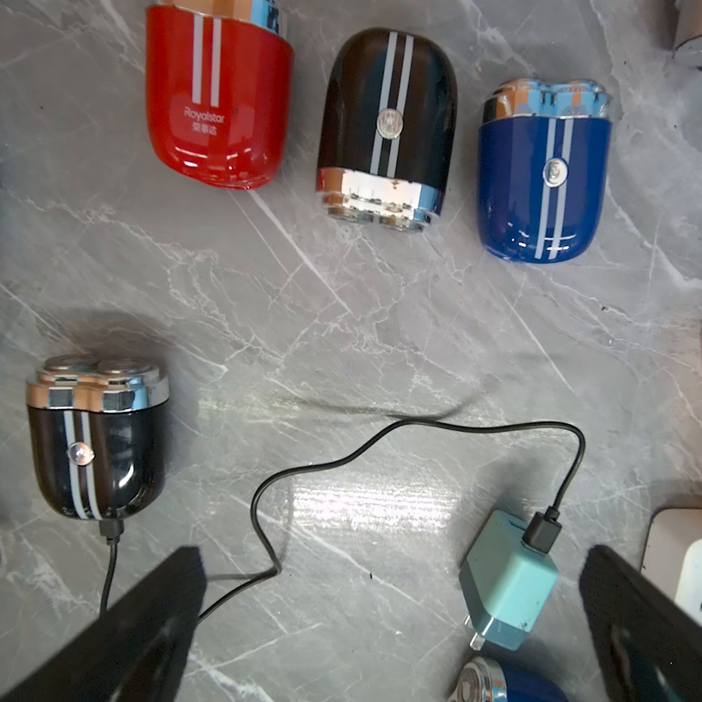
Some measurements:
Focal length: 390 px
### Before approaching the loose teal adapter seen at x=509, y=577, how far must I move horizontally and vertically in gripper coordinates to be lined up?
right by 5.4 cm / down by 9.0 cm

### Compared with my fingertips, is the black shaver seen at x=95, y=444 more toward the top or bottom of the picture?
top

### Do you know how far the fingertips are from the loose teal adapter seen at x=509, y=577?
12.0 cm

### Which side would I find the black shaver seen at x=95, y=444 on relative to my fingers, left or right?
left

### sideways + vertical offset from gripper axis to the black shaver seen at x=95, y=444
left by 13.1 cm / down by 2.6 cm

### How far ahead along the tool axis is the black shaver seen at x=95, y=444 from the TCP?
7.3 cm

